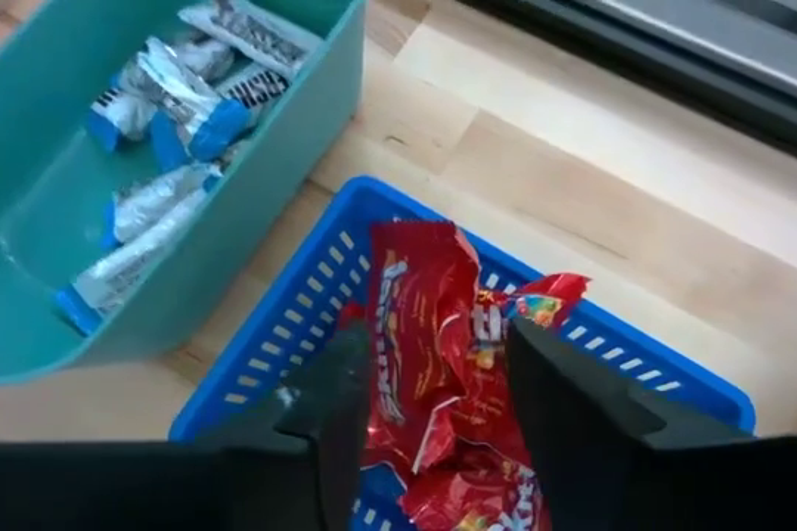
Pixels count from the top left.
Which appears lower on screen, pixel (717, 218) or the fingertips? The fingertips are lower in the frame.
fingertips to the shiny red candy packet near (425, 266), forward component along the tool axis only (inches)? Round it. Close to 2 in.
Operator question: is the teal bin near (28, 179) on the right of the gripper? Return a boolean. False
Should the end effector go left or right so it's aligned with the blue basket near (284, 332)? It's left for the blue basket near (284, 332).
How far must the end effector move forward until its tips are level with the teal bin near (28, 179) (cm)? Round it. That'd be 14 cm.
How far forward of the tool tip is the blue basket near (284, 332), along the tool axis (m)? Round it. About 0.06 m along the axis.
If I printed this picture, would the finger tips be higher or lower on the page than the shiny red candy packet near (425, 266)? In the picture, the finger tips appear lower than the shiny red candy packet near (425, 266).
